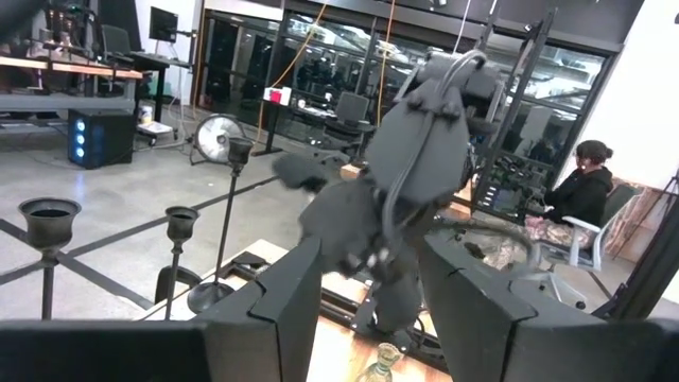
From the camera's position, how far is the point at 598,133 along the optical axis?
3522 mm

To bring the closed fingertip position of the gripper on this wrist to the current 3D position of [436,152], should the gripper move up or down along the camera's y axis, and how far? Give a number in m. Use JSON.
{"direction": "up", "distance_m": 0.049}

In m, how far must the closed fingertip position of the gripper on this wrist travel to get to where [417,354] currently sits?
0.767

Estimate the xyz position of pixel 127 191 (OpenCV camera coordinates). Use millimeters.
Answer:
(-1744, -18, 2775)

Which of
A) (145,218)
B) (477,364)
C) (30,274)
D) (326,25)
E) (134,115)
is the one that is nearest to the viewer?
(477,364)

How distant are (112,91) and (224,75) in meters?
1.586

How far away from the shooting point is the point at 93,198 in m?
2.528

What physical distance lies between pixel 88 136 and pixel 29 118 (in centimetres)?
79.6

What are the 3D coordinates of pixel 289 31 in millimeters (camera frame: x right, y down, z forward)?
(-669, -2052, 4321)

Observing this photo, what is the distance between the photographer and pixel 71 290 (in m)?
1.690

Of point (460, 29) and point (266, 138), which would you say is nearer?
point (460, 29)

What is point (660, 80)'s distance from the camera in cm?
327.9

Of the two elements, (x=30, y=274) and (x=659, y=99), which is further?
(x=659, y=99)

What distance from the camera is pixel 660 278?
1.538 ft

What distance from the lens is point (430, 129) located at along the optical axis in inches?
9.73

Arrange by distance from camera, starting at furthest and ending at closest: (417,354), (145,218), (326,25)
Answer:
(326,25), (145,218), (417,354)

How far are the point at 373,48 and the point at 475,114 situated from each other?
4092 mm

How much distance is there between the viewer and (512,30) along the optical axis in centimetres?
342.9

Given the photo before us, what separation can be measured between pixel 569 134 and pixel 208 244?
143.00 inches

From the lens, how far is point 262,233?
270.0 centimetres

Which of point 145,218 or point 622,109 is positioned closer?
point 145,218

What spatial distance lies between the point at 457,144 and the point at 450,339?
19.0 cm

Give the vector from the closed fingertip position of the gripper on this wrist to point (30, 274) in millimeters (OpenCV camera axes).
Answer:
(-1576, 386, 1597)

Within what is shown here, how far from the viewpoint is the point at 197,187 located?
3.242m

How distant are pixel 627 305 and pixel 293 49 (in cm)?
446.4

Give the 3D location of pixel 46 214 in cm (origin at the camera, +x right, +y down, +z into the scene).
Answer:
(-19.9, 1.4, 22.8)

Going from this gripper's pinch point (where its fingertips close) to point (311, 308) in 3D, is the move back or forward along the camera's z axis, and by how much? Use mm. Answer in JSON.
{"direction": "back", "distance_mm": 23}
